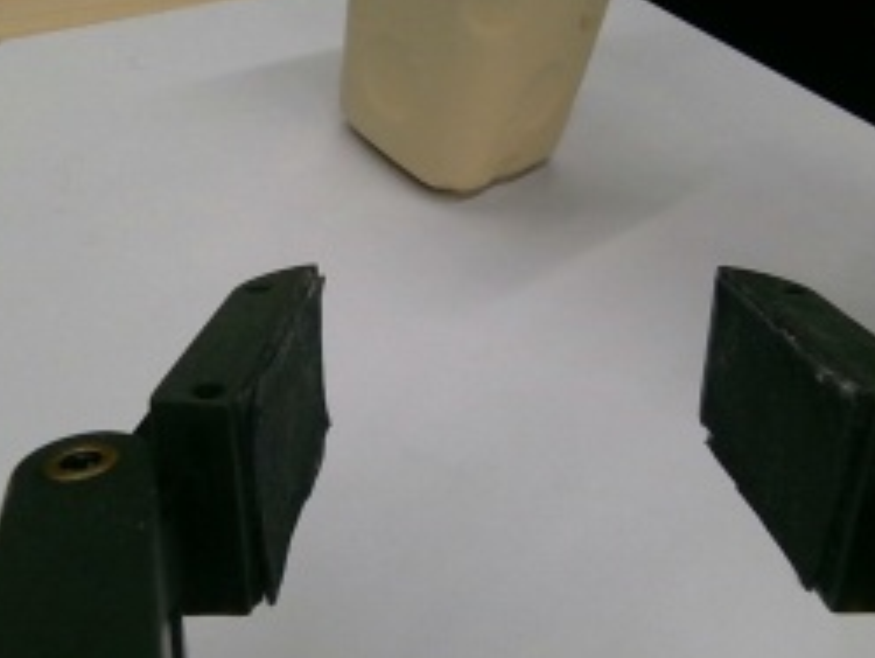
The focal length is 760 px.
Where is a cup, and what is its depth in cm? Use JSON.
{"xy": [477, 36], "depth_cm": 26.3}
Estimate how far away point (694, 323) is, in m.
0.295
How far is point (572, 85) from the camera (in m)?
0.311
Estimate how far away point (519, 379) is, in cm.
25.6
